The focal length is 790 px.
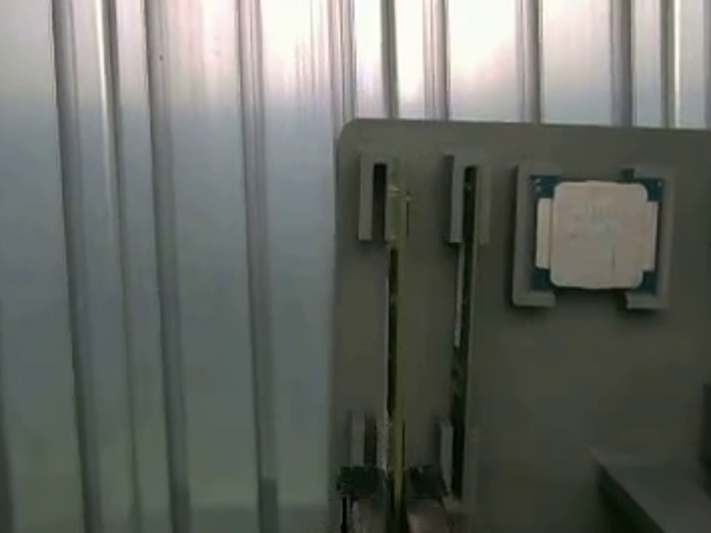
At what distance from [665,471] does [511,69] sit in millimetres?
183

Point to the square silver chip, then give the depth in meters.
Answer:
[591,235], 0.321 meters

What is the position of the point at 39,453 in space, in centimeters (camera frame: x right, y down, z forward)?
(-14.1, 8.4, 35.0)

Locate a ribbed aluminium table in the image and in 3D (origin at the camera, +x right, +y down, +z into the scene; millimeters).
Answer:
(105, 255), at (-109, -5, 342)

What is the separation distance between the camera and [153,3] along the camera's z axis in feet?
1.107

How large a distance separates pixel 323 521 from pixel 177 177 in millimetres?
165

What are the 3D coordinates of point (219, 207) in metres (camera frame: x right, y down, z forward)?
(-0.059, -0.026, 0.341)

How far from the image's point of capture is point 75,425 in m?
0.349

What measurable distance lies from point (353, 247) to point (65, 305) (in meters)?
0.129

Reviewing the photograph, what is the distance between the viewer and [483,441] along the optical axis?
1.122 feet

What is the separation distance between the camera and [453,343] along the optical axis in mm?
338

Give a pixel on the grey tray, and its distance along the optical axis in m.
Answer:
[583, 413], 0.341 m

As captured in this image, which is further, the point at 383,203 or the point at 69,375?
the point at 69,375

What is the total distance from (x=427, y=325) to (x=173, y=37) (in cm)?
16.5

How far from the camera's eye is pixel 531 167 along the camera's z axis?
12.65 inches

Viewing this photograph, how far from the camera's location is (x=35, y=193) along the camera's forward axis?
340mm

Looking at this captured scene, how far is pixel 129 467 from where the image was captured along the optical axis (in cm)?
35.1

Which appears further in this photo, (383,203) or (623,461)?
(623,461)

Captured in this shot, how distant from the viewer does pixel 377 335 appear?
338 millimetres

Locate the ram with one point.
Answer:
(395, 357)
